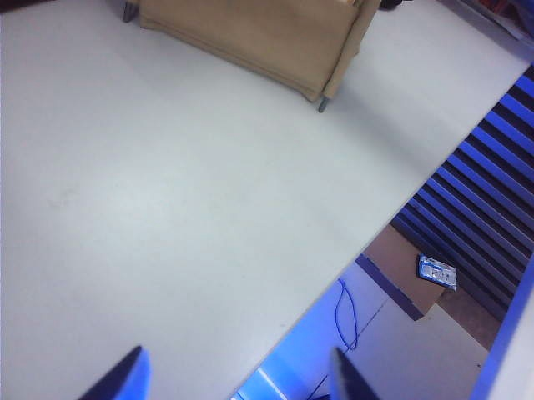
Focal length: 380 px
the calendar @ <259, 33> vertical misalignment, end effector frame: 5 centimetres up
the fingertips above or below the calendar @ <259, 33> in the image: below
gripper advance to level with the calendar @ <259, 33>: 27 centimetres
